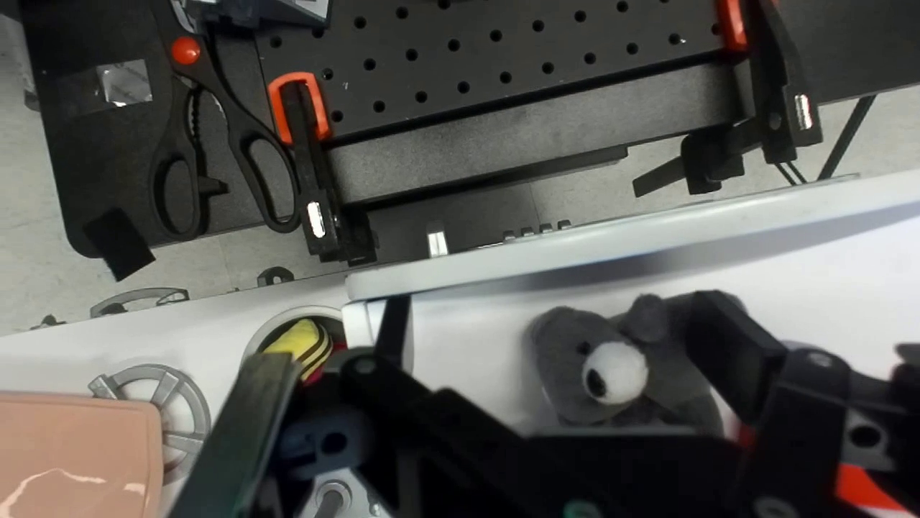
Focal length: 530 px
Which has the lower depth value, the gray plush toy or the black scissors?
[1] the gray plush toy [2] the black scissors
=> [1]
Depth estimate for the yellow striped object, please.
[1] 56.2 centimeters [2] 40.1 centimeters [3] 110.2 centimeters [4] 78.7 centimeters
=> [1]
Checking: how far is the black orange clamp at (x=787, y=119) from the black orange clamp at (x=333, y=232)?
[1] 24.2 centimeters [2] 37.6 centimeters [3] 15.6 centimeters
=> [1]
